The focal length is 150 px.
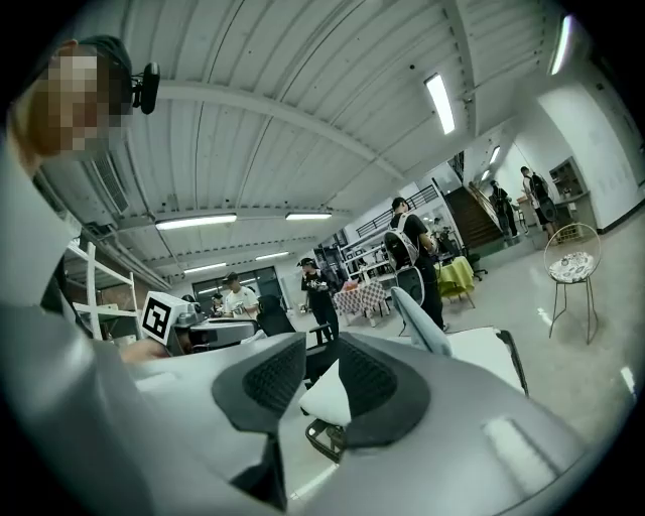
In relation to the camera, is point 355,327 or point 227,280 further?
point 355,327

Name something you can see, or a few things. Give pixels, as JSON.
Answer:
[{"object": "pillow", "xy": [485, 353]}]

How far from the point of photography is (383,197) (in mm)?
3894

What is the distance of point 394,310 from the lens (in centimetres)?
293.5

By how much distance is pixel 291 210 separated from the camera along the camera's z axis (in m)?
3.364

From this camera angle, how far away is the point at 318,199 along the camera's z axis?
3.393 meters

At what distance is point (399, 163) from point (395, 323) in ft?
10.955

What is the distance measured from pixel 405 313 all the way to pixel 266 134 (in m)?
2.163

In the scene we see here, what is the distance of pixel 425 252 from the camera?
1466 mm

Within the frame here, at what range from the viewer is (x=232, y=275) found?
6.635ft

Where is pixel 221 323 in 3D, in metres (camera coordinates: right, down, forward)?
(-0.167, 0.107, 0.216)

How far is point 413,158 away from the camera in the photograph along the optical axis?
2.789 m

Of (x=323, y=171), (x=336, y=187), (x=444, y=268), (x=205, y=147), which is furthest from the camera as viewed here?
(x=336, y=187)

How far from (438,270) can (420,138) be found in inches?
98.91

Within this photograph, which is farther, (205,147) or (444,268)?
(444,268)

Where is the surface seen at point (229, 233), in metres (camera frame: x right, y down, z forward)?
(-2.250, -0.626, 3.355)

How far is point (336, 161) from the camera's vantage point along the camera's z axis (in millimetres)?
2351

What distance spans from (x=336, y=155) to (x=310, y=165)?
44.7 cm
